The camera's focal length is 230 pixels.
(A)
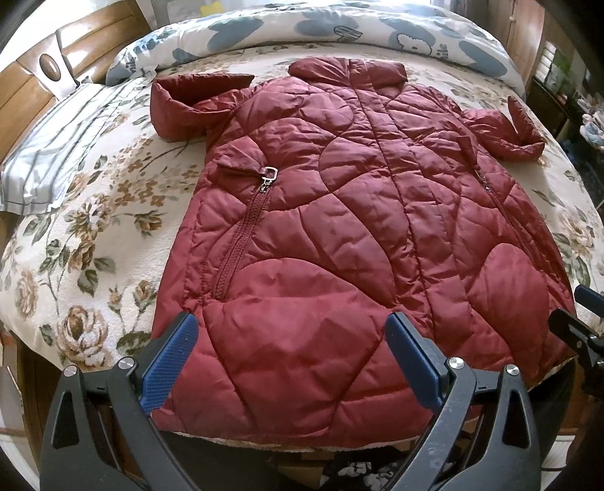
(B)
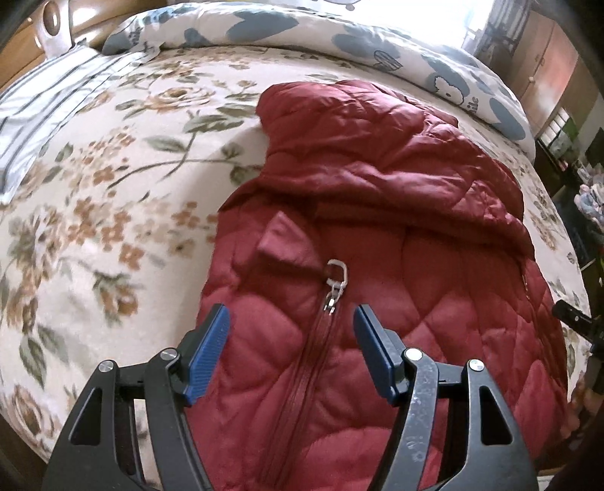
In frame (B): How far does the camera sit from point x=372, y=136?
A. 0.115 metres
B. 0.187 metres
B

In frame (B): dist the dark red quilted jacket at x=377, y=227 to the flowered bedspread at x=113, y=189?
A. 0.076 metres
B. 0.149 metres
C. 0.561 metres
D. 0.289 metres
D

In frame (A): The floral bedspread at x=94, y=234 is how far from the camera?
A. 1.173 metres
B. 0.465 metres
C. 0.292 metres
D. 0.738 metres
C

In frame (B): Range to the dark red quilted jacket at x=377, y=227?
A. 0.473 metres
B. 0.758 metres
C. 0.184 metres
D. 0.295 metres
C

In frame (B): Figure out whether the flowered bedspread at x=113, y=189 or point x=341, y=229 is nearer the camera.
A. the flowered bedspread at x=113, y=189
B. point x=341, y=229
B

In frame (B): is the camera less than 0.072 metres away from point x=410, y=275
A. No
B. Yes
A

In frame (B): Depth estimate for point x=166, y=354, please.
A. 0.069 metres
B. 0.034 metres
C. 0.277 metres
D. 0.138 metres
A

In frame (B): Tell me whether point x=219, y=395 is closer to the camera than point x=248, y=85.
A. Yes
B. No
A

